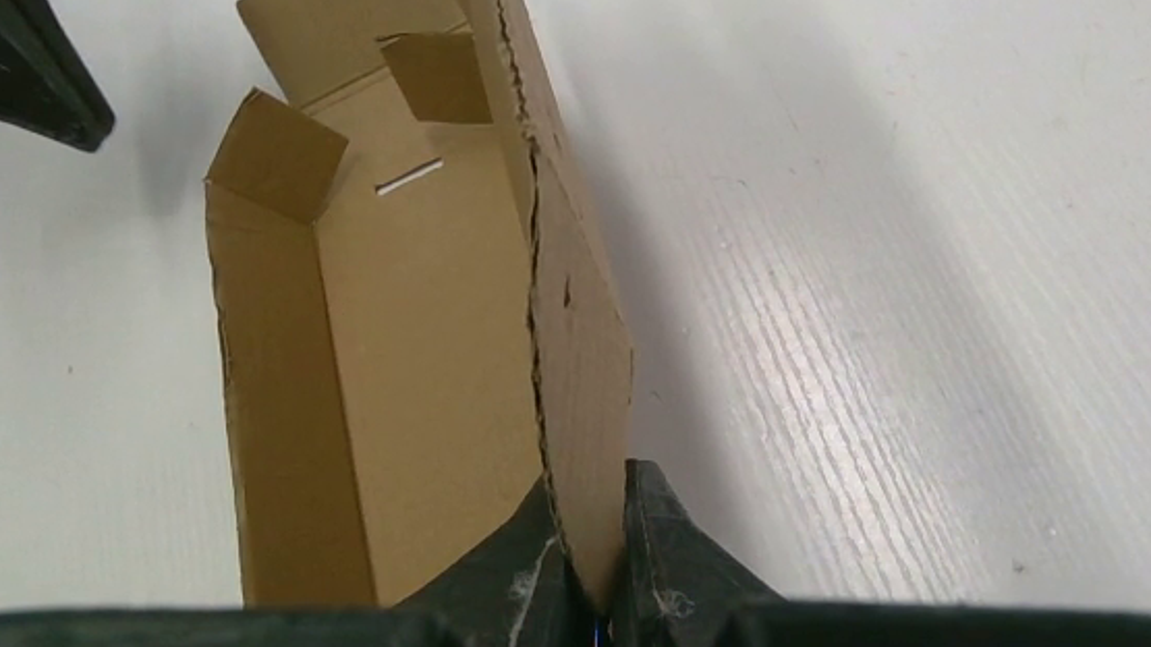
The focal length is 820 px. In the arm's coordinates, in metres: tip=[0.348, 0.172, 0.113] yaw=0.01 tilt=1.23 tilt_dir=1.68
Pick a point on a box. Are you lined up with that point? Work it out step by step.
Box: at (428, 359)
Spot straight below the gripper: (707, 552)
Error right in the image ≈ -0.099 m
Error up in the image ≈ 0.072 m
Image right, in the arm's axes = (cos(yaw), sin(yaw)) = (cos(0.01), sin(0.01)) = (1.000, 0.010)
Image up, in the arm's axes = (-sin(yaw), cos(yaw)) = (-0.010, 1.000)
Move = error right × image right + error up × image up = -0.099 × (1.000, 0.010) + 0.072 × (-0.010, 1.000) = (-0.100, 0.071) m
Goal = tip + move = (0.348, 0.172) + (-0.100, 0.071) = (0.248, 0.243) m
Length of the move = √((-0.100)² + 0.071²) = 0.123 m
Lined up (within 0.02 m)? 0.123 ≥ 0.02, so no
